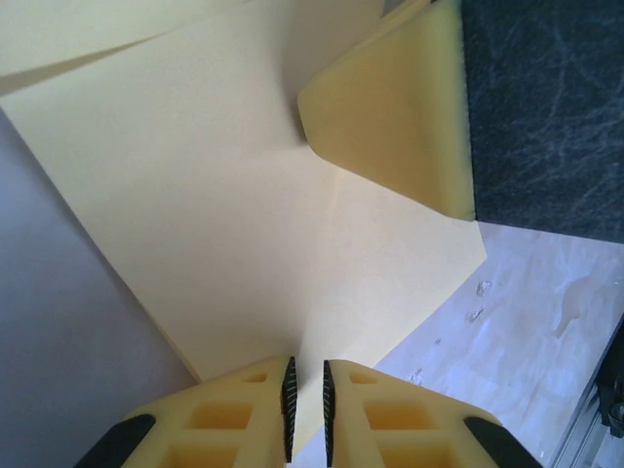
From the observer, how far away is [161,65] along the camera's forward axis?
0.069 metres

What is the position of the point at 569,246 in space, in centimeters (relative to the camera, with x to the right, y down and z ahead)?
(13.6, 0.5, 19.5)

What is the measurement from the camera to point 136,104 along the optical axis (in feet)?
0.221

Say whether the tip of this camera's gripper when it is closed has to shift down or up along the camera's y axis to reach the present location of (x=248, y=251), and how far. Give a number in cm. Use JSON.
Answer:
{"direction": "up", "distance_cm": 3.1}

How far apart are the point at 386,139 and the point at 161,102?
0.041m

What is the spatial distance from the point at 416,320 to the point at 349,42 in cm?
8.5

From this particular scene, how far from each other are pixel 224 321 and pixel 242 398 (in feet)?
0.059

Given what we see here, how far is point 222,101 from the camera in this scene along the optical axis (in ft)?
0.251

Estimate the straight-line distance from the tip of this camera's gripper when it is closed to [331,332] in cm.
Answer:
1.4

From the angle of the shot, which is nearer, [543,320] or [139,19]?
[139,19]

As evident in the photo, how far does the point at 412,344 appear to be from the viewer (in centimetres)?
12.5

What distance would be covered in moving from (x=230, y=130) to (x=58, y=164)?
0.032m

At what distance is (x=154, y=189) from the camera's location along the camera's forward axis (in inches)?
2.80

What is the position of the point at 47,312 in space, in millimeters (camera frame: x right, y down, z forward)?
(-43, 13, 63)

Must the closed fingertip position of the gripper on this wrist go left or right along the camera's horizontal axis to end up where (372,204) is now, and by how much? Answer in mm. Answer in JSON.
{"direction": "right", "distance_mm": 18}

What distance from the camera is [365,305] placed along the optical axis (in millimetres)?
109

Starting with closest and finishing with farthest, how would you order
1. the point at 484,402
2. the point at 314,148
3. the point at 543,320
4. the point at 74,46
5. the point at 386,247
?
the point at 74,46, the point at 314,148, the point at 386,247, the point at 484,402, the point at 543,320

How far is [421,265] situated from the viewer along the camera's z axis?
122mm

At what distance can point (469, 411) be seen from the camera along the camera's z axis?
0.215ft

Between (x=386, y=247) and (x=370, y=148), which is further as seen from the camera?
(x=386, y=247)

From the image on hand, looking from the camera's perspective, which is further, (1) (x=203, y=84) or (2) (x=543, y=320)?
(2) (x=543, y=320)

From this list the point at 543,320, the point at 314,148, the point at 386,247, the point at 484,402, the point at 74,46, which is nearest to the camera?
the point at 74,46

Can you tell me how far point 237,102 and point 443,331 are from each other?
0.104 m

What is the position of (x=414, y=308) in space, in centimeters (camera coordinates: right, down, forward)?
(3.5, 2.3, 12.3)

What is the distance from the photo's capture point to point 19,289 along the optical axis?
61 mm

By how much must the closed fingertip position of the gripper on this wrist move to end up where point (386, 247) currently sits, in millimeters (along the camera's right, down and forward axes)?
(23, -31, 17)

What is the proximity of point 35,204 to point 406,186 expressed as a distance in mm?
62
